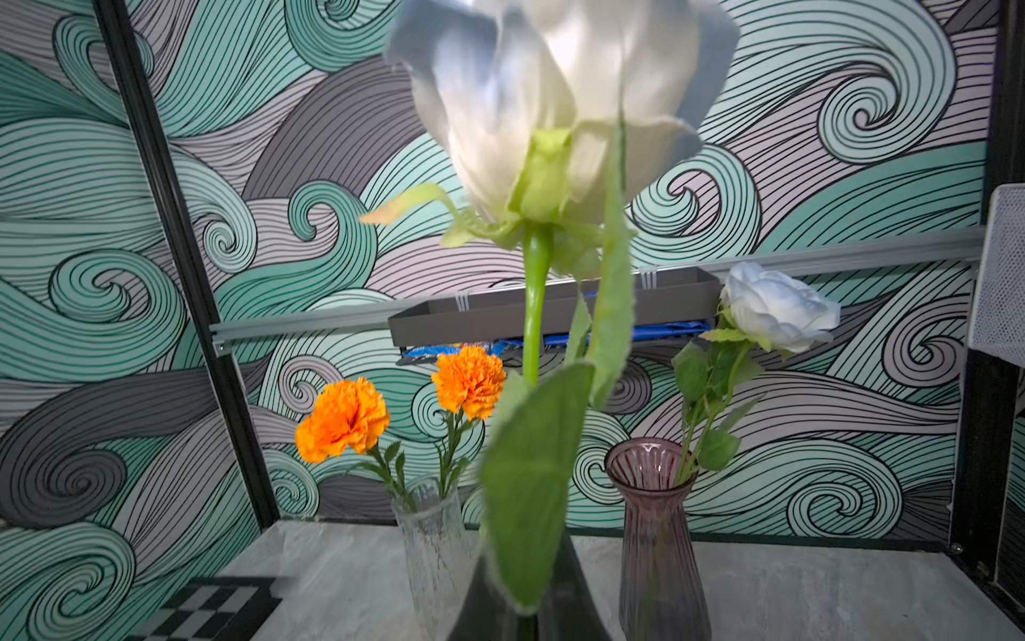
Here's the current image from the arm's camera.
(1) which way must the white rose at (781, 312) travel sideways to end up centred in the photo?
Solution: left
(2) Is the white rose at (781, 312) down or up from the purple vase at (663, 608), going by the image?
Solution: up
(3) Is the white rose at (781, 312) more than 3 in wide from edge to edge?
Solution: no
